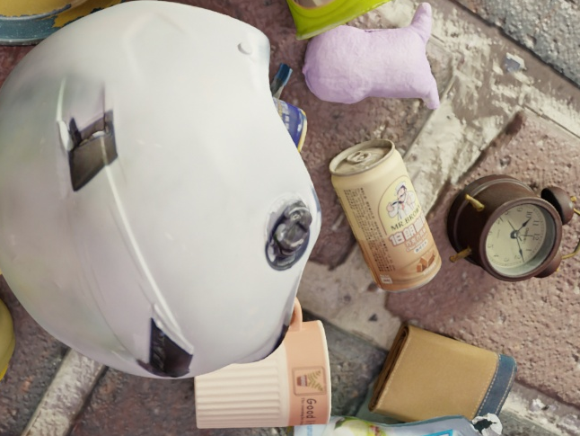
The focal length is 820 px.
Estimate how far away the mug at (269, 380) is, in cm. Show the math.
Opposite edges: (194, 378), (331, 377)
Real span ≈ 11.1 cm
Span in pixels = √((331 − 194)² + (378 − 377)²) = 137 px
Depth = focal length × real span / span in pixels = 820 × 11.1 / 137 = 66.4 cm
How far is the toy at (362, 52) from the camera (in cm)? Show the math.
Opposite edges: (302, 69), (431, 69)
Real span ≈ 10.0 cm
Span in pixels = 431 − 302 = 129 px
Depth = focal length × real span / span in pixels = 820 × 10.0 / 129 = 63.6 cm
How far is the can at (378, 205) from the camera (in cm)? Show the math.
Opposite edges: (356, 144), (418, 288)
Real span ≈ 12.7 cm
Span in pixels = √((418 − 356)² + (288 − 144)²) = 157 px
Depth = focal length × real span / span in pixels = 820 × 12.7 / 157 = 66.3 cm
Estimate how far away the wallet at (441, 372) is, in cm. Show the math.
Opposite edges: (383, 365), (503, 404)
Real span ≈ 11.4 cm
Span in pixels = √((503 − 383)² + (404 − 365)²) = 126 px
Depth = focal length × real span / span in pixels = 820 × 11.4 / 126 = 74.2 cm
